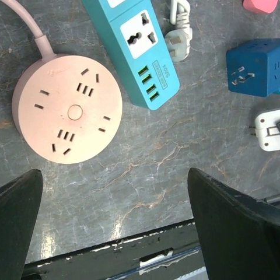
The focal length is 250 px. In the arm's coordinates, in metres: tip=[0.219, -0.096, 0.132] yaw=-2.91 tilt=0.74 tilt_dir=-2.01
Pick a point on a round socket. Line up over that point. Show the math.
Round socket: pixel (67, 116)
Spot straight below the gripper: (61, 132)
Error right in the picture ≈ 0.006 m
Error up in the picture ≈ 0.014 m
Picture right, in the arm's axes = (cos(yaw), sin(yaw)) = (cos(-2.91), sin(-2.91)) = (-0.973, -0.230)
Picture up, in the arm's axes = (-sin(yaw), cos(yaw)) = (0.230, -0.973)
Move = error right × picture right + error up × picture up = 0.006 × (-0.973, -0.230) + 0.014 × (0.230, -0.973) = (-0.003, -0.015) m
Target = tip + move = (0.219, -0.096) + (-0.003, -0.015) = (0.216, -0.111) m
Length of the move = √((-0.003)² + (-0.015)²) = 0.015 m
Lined up already (within 0.02 m)? 0.015 < 0.02, so yes
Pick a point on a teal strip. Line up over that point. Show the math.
Teal strip: pixel (134, 47)
Spot straight below the gripper: (61, 132)
Error right in the picture ≈ 0.076 m
Error up in the picture ≈ 0.074 m
Picture right, in the arm's axes = (cos(yaw), sin(yaw)) = (cos(-2.91), sin(-2.91)) = (-0.973, -0.230)
Picture up, in the arm's axes = (-sin(yaw), cos(yaw)) = (0.230, -0.973)
Move = error right × picture right + error up × picture up = 0.076 × (-0.973, -0.230) + 0.074 × (0.230, -0.973) = (-0.057, -0.089) m
Target = tip + move = (0.219, -0.096) + (-0.057, -0.089) = (0.162, -0.185) m
Length of the move = √((-0.057)² + (-0.089)²) = 0.106 m
Lined up already (within 0.02 m)? 0.106 ≥ 0.02, so no
